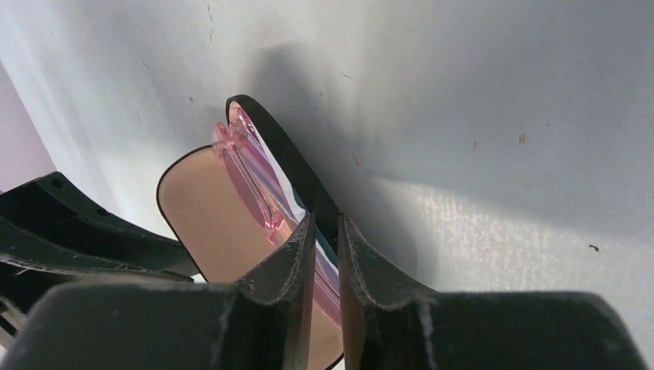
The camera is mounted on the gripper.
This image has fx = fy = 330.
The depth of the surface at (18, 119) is 62.5 centimeters.
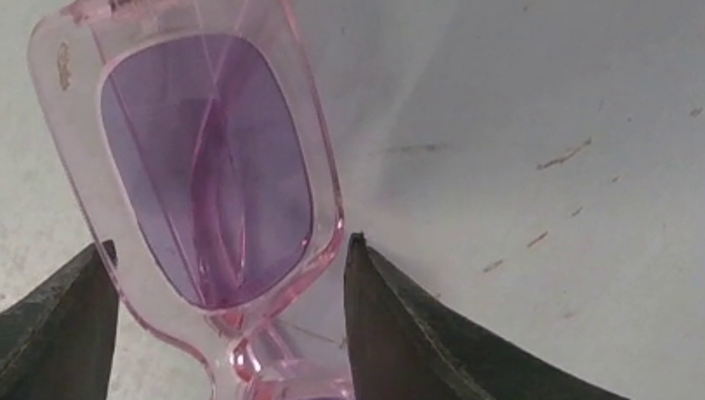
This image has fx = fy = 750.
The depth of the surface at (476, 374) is 8.7 centimeters.
